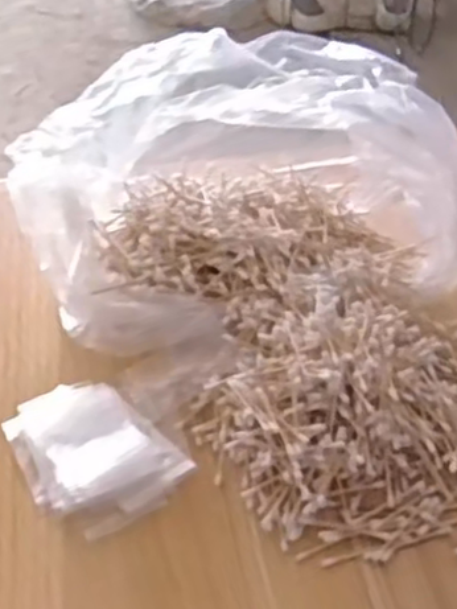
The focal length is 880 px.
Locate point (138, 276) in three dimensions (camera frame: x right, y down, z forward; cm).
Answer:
(-8.5, -2.6, 82.9)

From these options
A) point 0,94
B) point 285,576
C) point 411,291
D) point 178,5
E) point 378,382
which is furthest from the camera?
point 178,5

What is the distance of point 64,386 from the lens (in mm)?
792

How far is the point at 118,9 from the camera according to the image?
8.370 feet

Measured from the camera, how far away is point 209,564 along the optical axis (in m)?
0.656

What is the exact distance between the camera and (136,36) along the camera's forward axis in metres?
2.490

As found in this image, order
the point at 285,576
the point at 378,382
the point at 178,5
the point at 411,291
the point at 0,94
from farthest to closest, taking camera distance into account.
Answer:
the point at 178,5
the point at 0,94
the point at 411,291
the point at 378,382
the point at 285,576

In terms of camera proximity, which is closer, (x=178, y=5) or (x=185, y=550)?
(x=185, y=550)

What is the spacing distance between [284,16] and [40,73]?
26.69 inches

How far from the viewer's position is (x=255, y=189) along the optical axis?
3.217ft

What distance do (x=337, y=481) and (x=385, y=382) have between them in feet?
0.303

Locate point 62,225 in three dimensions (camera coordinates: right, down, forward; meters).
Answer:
(-0.162, -0.078, 0.861)

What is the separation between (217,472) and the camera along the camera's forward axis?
712mm

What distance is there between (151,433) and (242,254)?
0.204 m

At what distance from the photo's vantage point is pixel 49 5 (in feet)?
8.390

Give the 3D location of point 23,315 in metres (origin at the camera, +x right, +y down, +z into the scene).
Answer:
(-0.201, 0.010, 0.868)

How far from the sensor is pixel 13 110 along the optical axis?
7.095ft

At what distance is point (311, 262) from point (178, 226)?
142 mm

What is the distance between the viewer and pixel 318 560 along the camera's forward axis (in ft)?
2.152

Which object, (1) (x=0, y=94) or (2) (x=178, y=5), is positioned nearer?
(1) (x=0, y=94)

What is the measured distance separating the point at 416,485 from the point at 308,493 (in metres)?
0.092

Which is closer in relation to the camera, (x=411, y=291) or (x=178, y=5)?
(x=411, y=291)

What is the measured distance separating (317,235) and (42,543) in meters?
0.424
